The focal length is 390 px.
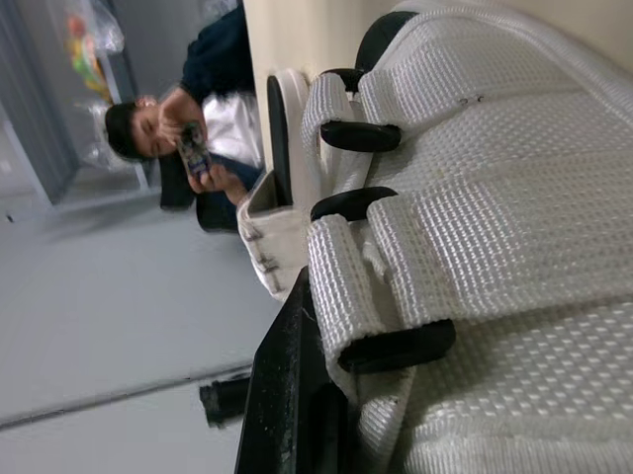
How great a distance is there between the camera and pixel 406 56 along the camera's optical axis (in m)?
0.089

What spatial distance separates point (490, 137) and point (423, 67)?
2.3cm

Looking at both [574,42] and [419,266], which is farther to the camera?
[574,42]

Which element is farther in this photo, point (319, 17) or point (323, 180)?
point (319, 17)

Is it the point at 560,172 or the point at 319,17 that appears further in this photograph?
the point at 319,17

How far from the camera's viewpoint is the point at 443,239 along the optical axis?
0.203 ft

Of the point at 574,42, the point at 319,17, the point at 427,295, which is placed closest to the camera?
the point at 427,295

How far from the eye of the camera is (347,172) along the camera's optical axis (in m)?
0.083

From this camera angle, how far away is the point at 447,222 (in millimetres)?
63

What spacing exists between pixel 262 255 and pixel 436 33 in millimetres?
314

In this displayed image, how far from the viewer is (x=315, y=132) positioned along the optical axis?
0.081 meters

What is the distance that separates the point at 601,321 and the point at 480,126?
0.130 feet

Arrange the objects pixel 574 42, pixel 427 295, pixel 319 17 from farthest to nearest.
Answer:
pixel 319 17, pixel 574 42, pixel 427 295

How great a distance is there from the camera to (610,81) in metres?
0.078

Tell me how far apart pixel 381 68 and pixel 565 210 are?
0.054 m

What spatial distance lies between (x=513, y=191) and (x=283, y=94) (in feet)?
0.875

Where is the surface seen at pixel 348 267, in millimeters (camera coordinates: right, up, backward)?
(5, -5, -60)

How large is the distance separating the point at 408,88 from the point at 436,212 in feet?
0.109

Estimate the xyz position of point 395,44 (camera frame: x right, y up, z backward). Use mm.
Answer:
(19, 48, -97)

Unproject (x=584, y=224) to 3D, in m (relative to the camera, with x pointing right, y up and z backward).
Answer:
(0.042, 0.002, -0.061)

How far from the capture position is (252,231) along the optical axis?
0.366 meters

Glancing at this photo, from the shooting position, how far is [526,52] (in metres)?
0.085

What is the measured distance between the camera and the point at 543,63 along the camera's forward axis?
8.4 centimetres
